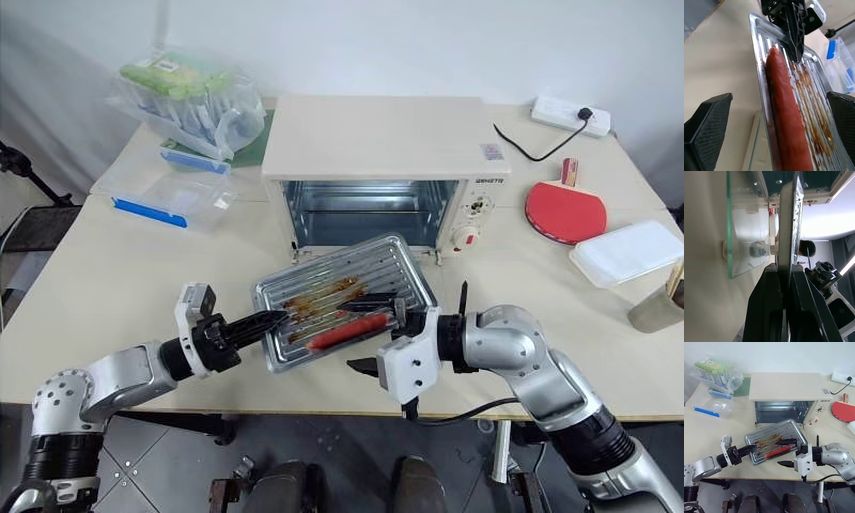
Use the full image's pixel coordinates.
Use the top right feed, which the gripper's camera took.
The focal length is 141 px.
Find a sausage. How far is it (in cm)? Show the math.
Location: (783, 117)
Edge pixels: (773, 113), (797, 107)
Size in pixels = √((797 − 773)² + (113 − 107)²) = 25 px
Real size ≈ 1.8 cm
Distance = focal length × real size / size in pixels = 141 × 1.8 / 25 = 10.2 cm
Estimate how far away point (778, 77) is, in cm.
11.3
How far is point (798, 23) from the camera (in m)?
0.182
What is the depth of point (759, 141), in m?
0.174
